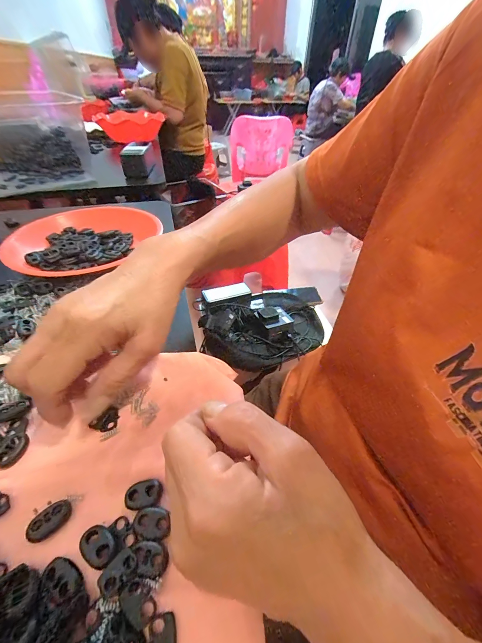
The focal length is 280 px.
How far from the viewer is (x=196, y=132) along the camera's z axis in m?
1.540

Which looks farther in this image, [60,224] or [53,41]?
[53,41]

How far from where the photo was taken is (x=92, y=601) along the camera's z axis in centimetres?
13.2

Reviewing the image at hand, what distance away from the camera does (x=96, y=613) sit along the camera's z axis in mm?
129

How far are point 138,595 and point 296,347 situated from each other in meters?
0.532

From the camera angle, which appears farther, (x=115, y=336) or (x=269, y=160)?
(x=269, y=160)

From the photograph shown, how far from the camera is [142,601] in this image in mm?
133

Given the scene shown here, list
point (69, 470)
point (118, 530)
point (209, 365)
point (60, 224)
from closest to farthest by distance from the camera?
1. point (118, 530)
2. point (69, 470)
3. point (209, 365)
4. point (60, 224)

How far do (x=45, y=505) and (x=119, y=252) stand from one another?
28.3 centimetres

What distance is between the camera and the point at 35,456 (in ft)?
0.607

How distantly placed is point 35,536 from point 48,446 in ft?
0.181

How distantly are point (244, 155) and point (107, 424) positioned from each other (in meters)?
2.528

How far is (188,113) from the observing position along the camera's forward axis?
1.385m

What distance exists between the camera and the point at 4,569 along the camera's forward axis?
0.141 metres

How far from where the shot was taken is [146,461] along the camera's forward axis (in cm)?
18.2

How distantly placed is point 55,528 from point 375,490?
23.3 centimetres

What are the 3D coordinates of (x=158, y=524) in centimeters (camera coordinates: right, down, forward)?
(-4.7, 11.5, 15.7)

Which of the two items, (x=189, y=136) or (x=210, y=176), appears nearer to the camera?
(x=189, y=136)

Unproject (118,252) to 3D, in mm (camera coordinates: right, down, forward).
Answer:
(-160, -90, 360)

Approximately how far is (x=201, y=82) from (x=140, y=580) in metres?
2.086

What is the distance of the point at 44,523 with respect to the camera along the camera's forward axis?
0.154 metres

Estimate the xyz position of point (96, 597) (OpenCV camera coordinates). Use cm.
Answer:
(-7.0, 13.3, 13.3)

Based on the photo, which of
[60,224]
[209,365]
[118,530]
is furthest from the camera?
[60,224]
